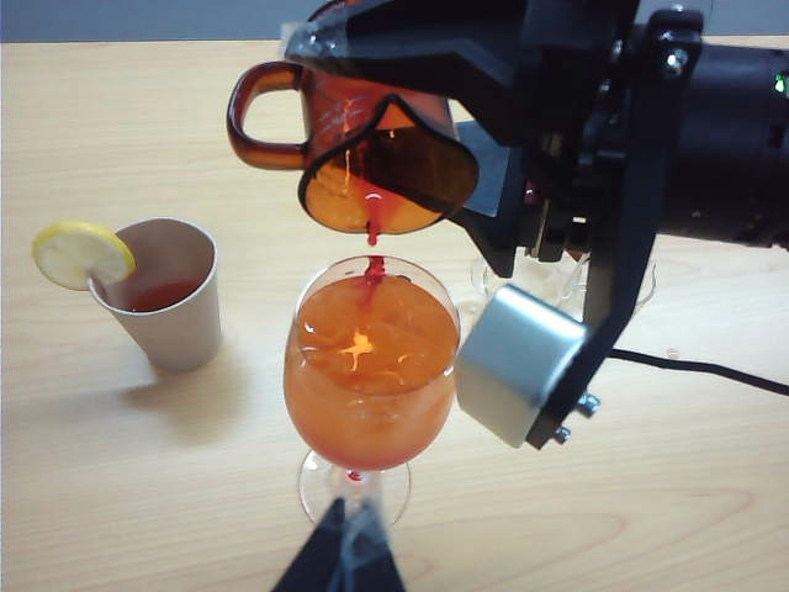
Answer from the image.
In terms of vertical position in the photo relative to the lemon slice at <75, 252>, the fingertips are further down.
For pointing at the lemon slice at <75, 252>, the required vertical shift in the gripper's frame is down.
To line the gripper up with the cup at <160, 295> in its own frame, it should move 169 millimeters to the left and 114 millimeters down.
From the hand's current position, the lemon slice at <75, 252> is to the left.
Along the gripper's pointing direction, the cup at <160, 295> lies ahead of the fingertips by 287 millimeters.
